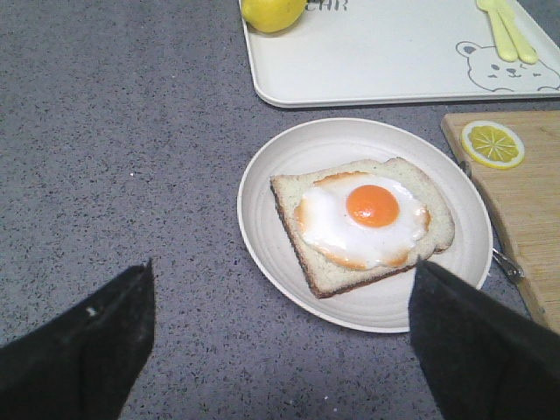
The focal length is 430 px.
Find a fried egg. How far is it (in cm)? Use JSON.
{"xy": [360, 218], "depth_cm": 33.1}
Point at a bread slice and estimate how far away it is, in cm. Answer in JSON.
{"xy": [329, 279], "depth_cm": 30.7}
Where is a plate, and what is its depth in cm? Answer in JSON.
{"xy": [318, 144], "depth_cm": 39.5}
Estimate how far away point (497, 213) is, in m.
0.36
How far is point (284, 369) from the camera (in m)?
0.28
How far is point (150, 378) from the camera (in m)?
0.27
